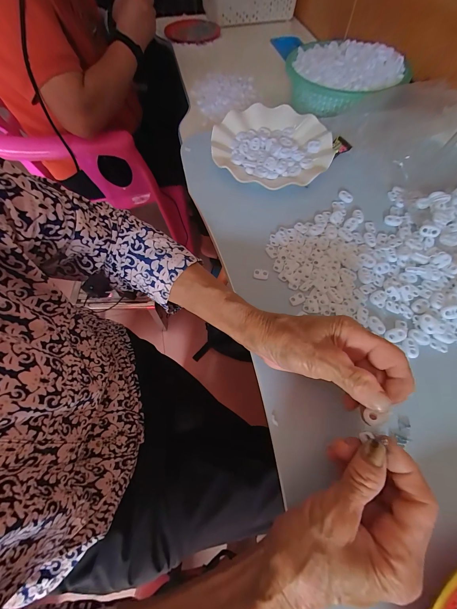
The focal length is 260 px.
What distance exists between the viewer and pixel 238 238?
0.53 m

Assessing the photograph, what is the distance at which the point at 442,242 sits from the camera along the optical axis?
1.067 ft

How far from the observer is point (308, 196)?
15.22 inches

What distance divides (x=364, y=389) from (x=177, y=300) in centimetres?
19.0

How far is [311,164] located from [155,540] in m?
0.54

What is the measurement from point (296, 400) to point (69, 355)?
0.23 metres

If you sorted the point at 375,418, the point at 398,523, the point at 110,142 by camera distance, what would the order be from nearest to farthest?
the point at 398,523
the point at 375,418
the point at 110,142

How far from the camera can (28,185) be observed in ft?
0.67

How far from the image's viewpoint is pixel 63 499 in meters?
0.23

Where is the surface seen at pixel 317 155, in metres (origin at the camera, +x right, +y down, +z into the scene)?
(0.136, -0.228, 0.393)

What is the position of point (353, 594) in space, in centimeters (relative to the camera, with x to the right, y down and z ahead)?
(7.2, 16.9, 15.0)

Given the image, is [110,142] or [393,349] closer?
[393,349]

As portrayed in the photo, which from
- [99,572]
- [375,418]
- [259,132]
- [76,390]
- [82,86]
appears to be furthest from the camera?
[82,86]

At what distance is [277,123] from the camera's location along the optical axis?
1.409 feet

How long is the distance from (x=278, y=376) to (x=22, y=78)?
71.9 cm

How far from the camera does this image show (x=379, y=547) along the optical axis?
160mm

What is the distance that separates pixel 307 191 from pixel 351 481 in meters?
0.36

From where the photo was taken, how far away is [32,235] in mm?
206

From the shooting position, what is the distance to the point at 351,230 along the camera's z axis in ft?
1.14

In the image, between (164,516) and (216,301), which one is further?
(164,516)

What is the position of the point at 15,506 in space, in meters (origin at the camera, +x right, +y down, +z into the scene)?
(-0.155, 0.147, 0.188)

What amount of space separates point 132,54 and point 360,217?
63.2 cm
